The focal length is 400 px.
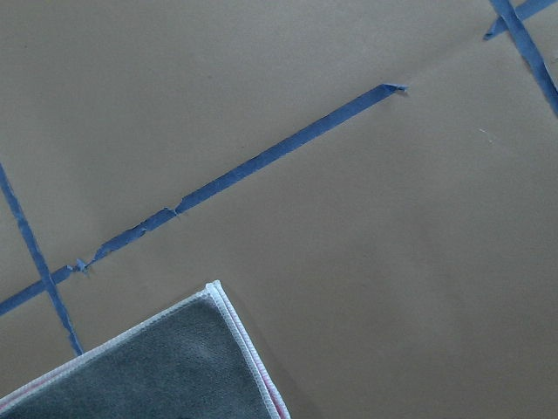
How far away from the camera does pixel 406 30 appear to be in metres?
0.28

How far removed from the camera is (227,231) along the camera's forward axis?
1.004 feet

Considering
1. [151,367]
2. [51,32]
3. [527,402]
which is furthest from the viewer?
[51,32]

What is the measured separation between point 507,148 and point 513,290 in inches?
3.65

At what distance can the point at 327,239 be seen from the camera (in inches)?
11.41

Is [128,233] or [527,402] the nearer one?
[527,402]

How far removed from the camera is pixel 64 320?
0.34 metres

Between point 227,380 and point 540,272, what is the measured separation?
23.0 cm

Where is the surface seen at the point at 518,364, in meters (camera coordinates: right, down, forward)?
(0.156, 0.102, 0.263)

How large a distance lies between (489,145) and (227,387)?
9.96 inches

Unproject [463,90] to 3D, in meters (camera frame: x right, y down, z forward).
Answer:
(0.122, -0.079, 0.269)

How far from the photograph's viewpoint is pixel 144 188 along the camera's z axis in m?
0.32

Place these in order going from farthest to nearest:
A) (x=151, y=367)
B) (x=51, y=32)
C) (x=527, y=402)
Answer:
(x=51, y=32) → (x=151, y=367) → (x=527, y=402)

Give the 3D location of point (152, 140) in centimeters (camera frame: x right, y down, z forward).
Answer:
(-10.1, -5.3, 31.9)

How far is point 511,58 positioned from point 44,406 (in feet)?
1.46

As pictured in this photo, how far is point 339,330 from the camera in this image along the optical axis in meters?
0.29

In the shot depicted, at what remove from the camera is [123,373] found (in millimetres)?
322

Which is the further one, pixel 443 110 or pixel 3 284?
pixel 3 284

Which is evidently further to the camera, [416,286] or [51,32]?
[51,32]

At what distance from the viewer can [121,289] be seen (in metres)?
0.33

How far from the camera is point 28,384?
34.4cm

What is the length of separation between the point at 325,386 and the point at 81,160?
0.26 meters

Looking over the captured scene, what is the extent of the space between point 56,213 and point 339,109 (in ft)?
0.81
